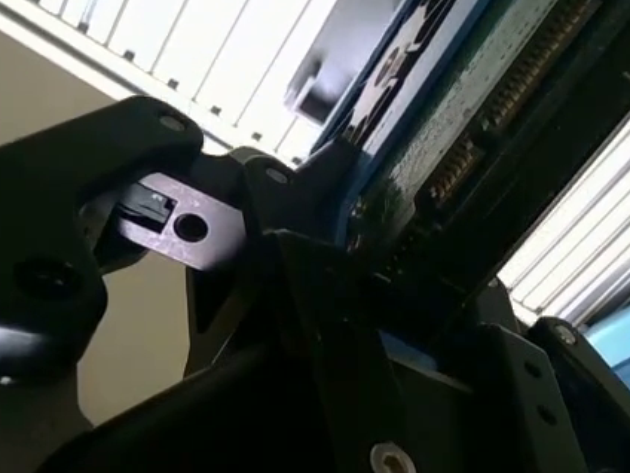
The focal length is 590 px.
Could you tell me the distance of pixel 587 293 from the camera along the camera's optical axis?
21.39 inches

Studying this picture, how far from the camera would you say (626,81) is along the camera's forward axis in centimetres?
9.2

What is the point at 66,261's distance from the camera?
7.6 cm

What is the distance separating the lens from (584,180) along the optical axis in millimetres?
485

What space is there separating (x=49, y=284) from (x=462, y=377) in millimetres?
68

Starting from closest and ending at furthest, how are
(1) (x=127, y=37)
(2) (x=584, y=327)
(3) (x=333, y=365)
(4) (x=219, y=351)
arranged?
(3) (x=333, y=365) → (4) (x=219, y=351) → (1) (x=127, y=37) → (2) (x=584, y=327)

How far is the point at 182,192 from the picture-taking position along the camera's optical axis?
0.11 m

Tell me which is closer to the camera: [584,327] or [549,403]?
[549,403]

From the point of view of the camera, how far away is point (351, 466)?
6.5 centimetres

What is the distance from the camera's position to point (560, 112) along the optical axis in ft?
0.31

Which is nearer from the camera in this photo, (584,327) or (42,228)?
(42,228)

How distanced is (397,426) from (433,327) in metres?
0.04

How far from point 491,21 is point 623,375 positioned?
1.758 feet

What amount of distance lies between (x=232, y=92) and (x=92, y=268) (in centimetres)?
43.4

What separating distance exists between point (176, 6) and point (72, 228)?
0.43 m

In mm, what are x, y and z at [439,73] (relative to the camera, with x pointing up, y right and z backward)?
(34, 26, -120)

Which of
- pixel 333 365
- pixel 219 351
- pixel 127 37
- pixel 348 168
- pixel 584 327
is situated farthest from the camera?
pixel 584 327

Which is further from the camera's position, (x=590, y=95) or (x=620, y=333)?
(x=620, y=333)

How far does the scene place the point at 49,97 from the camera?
1.42 metres

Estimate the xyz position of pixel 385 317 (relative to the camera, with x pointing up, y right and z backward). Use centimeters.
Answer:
(-1.5, 1.3, -11.1)

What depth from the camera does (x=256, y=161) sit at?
0.403ft

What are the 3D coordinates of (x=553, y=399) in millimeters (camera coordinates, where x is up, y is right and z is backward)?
(-26, 38, -92)

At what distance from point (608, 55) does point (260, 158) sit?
70 millimetres
